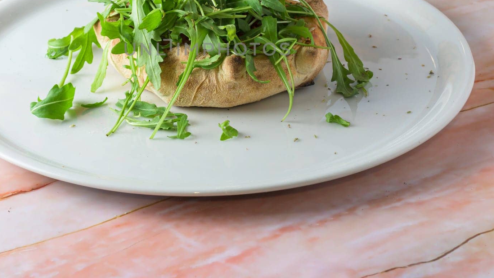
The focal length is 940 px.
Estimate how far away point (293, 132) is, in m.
0.536
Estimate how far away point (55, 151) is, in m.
0.526
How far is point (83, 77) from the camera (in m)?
0.600
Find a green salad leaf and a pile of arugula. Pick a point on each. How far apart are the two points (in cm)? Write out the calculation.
Green salad leaf: pixel (54, 102), depth ~ 55.4 cm
Pile of arugula: pixel (201, 18), depth ~ 54.6 cm
Gap across the image ~ 9.9 cm
Depth gap = 55.4 - 54.6 = 0.8 cm
Straight-line distance = sqrt(gap across the image**2 + depth gap**2) = sqrt(9.9**2 + 0.8**2) = 9.9 cm
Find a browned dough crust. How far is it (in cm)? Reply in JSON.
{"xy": [230, 70], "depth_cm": 54.8}
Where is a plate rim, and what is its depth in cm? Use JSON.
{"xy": [154, 191], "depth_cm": 48.1}
